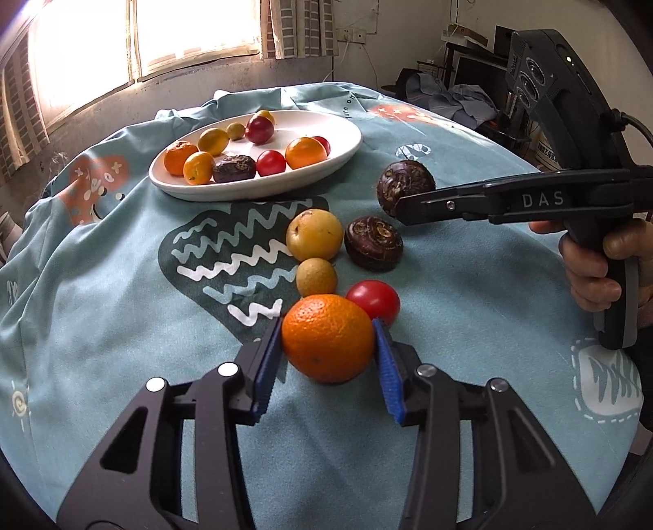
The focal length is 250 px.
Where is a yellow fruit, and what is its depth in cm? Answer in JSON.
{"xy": [314, 234], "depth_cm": 15.4}
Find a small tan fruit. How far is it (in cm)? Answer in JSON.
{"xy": [316, 277], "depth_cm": 14.3}
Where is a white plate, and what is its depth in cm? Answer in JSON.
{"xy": [338, 157], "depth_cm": 20.7}
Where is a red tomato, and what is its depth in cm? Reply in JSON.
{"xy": [374, 299], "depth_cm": 13.1}
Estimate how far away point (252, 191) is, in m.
0.187
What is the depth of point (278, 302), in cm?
15.2
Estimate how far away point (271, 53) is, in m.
0.731
